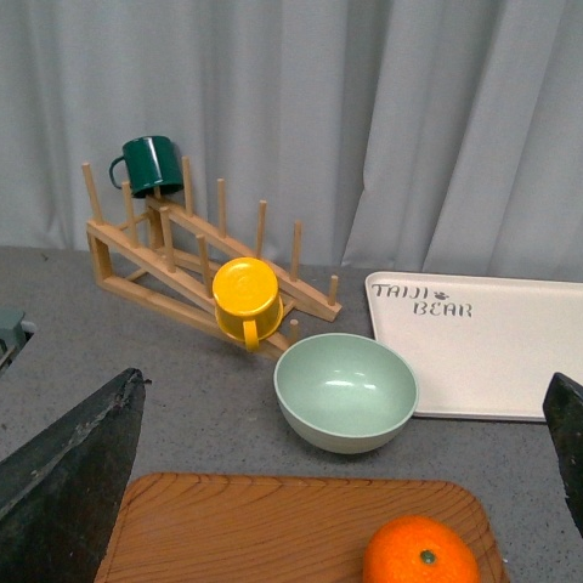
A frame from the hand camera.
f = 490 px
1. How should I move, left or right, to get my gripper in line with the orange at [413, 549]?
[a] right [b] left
a
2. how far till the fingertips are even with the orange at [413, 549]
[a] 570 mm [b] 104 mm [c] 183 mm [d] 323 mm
b
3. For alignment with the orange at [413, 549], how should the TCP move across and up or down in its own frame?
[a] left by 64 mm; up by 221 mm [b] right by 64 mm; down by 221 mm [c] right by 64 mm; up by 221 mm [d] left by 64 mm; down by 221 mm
b
